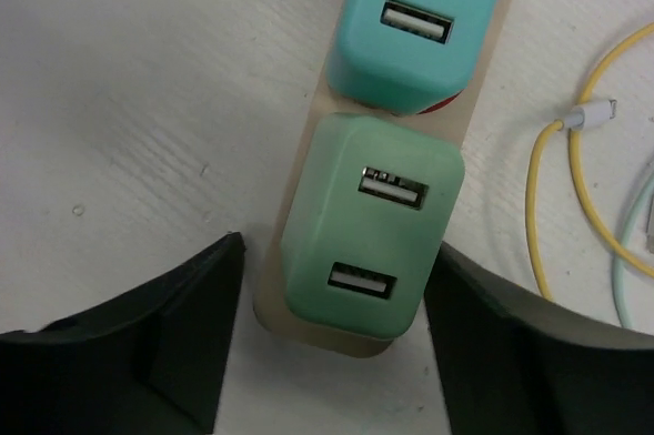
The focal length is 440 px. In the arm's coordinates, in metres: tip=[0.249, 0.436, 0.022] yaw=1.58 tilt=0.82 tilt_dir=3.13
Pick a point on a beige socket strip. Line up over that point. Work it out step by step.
Beige socket strip: pixel (448, 124)
Going straight down, the gripper lands at: (330, 245)
Gap right in the picture ≈ 0.041 m
Gap up in the picture ≈ 0.042 m
Picture right, in the arm's axes = (cos(yaw), sin(yaw)) = (cos(1.58), sin(1.58)) = (-0.009, 1.000)
Picture up, in the arm's axes = (-sin(yaw), cos(yaw)) = (-1.000, -0.009)
Move = gap right × picture right + gap up × picture up = 0.041 × (-0.009, 1.000) + 0.042 × (-1.000, -0.009) = (-0.042, 0.041) m
Goal = tip + move = (0.249, 0.436) + (-0.042, 0.041) = (0.207, 0.477) m
Distance to move = √((-0.042)² + 0.041²) = 0.059 m
Already lined up (within 0.02 m)? 0.059 ≥ 0.02, so no
